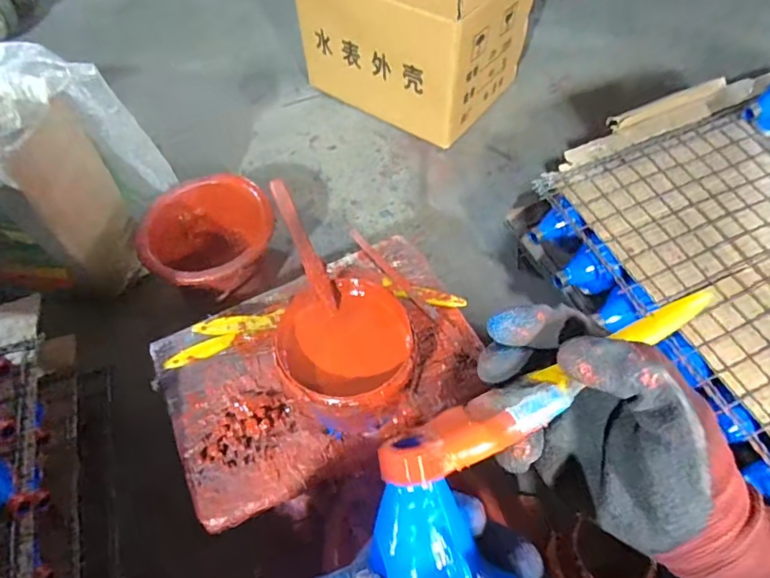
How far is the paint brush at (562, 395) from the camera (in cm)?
23.8
